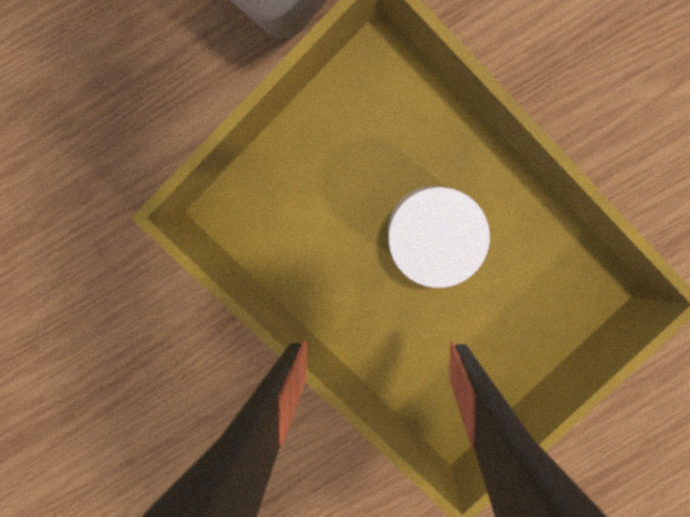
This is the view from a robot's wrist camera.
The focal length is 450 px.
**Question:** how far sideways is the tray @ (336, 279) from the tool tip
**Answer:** left by 2.4 cm

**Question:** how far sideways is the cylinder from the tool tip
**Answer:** right by 2.9 cm

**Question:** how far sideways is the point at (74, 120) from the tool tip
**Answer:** left by 16.4 cm

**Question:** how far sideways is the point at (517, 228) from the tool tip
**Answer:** right by 7.7 cm

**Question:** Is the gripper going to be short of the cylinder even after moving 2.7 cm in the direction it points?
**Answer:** yes

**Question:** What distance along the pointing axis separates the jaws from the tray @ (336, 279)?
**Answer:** 9.7 cm

